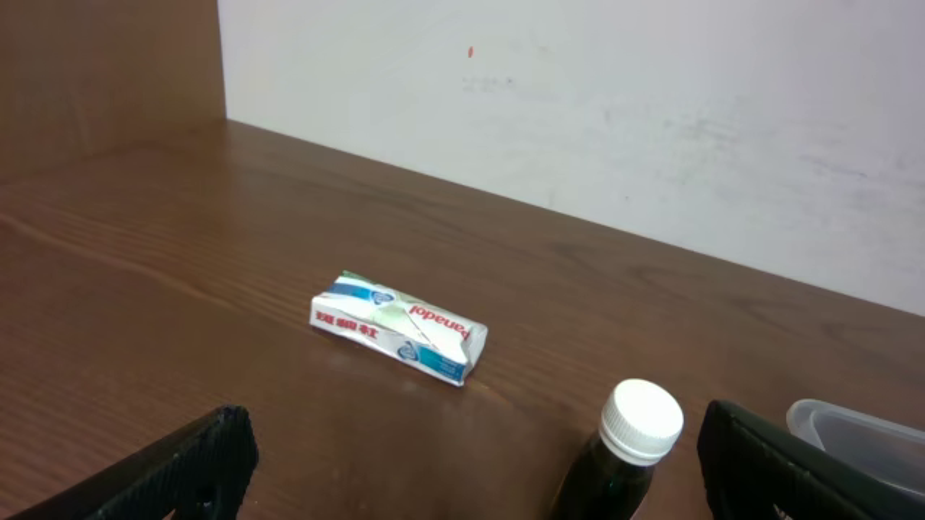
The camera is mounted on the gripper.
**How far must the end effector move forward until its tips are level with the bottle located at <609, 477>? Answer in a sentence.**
The remaining forward travel before the fingers are even with the bottle located at <609, 477> is 0.062 metres.

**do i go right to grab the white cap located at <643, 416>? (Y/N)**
Y

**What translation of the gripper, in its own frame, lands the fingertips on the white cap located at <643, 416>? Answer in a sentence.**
The hand-frame displacement from the fingertips to the white cap located at <643, 416> is 0.070 metres right, 0.063 metres down and 0.068 metres forward.

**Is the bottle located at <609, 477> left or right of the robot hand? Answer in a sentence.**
In the photo, the bottle located at <609, 477> is found to the right of the gripper.

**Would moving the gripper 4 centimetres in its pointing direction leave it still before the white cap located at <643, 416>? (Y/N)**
Y

